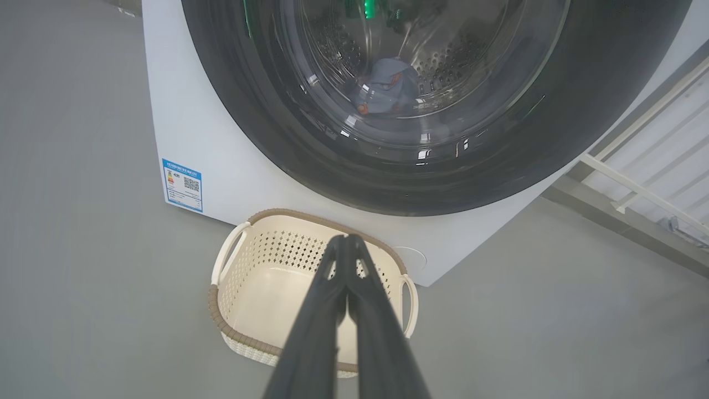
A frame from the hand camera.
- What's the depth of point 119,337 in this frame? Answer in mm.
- 363 mm
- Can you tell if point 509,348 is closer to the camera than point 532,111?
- no
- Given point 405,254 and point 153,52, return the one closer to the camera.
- point 153,52
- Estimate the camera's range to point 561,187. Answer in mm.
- 1211 mm
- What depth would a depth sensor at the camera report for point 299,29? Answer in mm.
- 308 mm
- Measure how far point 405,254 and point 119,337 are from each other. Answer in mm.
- 468 mm
